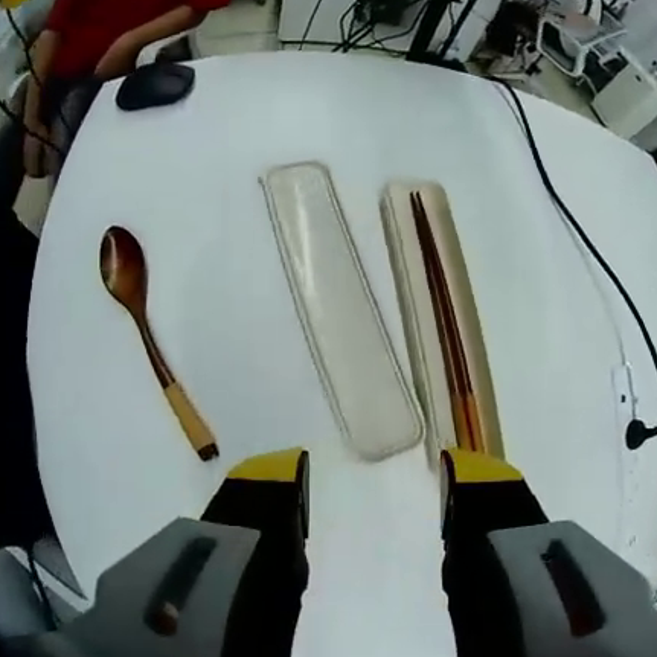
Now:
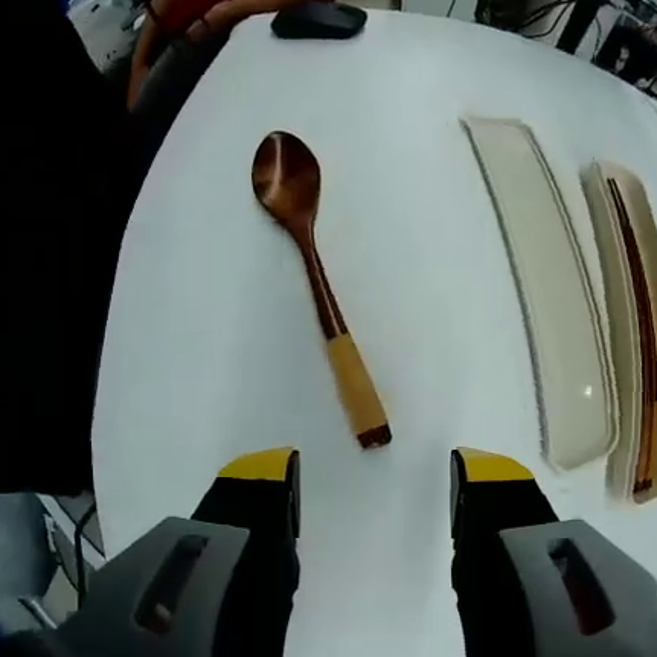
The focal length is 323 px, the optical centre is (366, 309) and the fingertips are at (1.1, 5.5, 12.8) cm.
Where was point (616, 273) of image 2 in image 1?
[414, 289]
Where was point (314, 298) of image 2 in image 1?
[150, 360]
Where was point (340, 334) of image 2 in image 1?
[171, 383]
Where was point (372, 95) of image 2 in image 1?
[189, 165]
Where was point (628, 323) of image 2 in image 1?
[430, 334]
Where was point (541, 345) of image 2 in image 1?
[332, 375]
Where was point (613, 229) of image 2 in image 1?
[409, 246]
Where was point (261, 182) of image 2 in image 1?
[106, 271]
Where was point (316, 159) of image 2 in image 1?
[141, 247]
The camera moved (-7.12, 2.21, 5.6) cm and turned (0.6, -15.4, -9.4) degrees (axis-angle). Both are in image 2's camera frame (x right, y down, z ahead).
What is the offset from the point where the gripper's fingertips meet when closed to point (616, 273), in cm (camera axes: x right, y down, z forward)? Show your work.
In image 1: (414, 289)
Lens distortion: too large to triangulate
Depth by eye ≈ 16.4 cm
Right of the camera ≈ 16.3 cm
Down from the camera ≈ -2.4 cm
From the fingertips = (right, down, depth) − fingertips = (16.3, -2.4, 16.4) − (1.1, 5.5, 12.8) = (15.2, -7.9, 3.6) cm
Would closing now pinch that exact spot? no
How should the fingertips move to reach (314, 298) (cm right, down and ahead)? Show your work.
In image 1: (150, 360)
Lens distortion: too large to triangulate
Depth by eye ≈ 16.2 cm
Right of the camera = (x − centre x) × depth ÷ focal length = (314 − 366) × 16.2 ÷ 323 = -2.6 cm
Down from the camera = (y − centre y) × depth ÷ focal length = (298 − 309) × 16.2 ÷ 323 = -0.6 cm
From the fingertips = (right, down, depth) − fingertips = (-2.6, -0.6, 16.2) − (1.1, 5.5, 12.8) = (-3.7, -6.1, 3.4) cm
Would closing now pinch that exact spot? no
